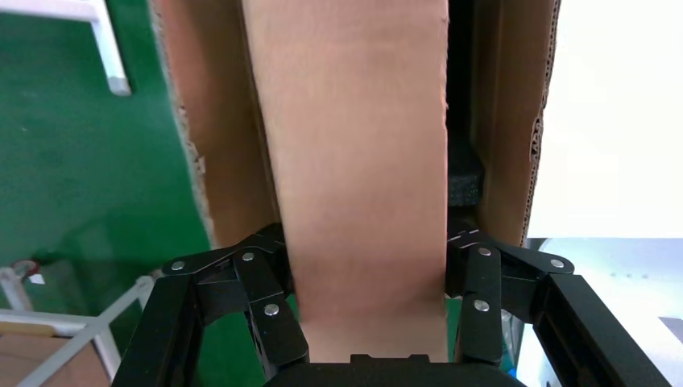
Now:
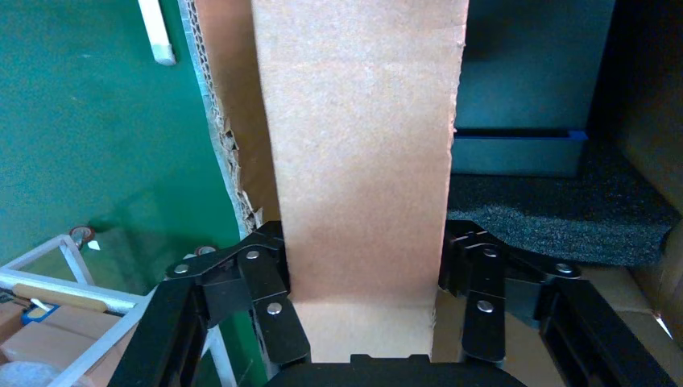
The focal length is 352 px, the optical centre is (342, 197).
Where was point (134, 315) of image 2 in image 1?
[86, 334]
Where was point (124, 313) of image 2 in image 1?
[73, 335]
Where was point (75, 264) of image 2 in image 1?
[16, 298]
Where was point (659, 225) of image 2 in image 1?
[462, 174]
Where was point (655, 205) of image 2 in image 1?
[464, 164]
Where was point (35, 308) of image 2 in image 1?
out of view
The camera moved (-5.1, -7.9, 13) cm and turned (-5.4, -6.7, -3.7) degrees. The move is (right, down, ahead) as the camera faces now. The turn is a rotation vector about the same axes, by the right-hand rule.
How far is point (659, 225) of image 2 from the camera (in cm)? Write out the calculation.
In image 1: (462, 174)
Lens distortion: small
Corrected for the turn = (462, 174) rotated by (5.4, 6.7, 3.7) degrees = (514, 148)
Shift in x = 514 - 659 = -145 px
Pixels from centre = 514 - 342 = 172 px
Depth = (focal length × move right - pixels from centre × move ahead) / shift = (352 × (-5.1) - 172 × 13) / (-145) = (-1795.2 - 2236) / (-145) = -4031.2 / (-145) = 27.8 cm
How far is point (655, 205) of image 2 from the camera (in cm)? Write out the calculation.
In image 1: (464, 164)
Lens distortion: small
Corrected for the turn = (464, 164) rotated by (5.4, 6.7, 3.7) degrees = (517, 137)
Shift in x = 517 - 655 = -138 px
Pixels from centre = 517 - 342 = 175 px
Depth = (focal length × move right - pixels from centre × move ahead) / shift = (352 × (-5.1) - 175 × 13) / (-138) = (-1795.2 - 2275) / (-138) = -4070.2 / (-138) = 29.5 cm
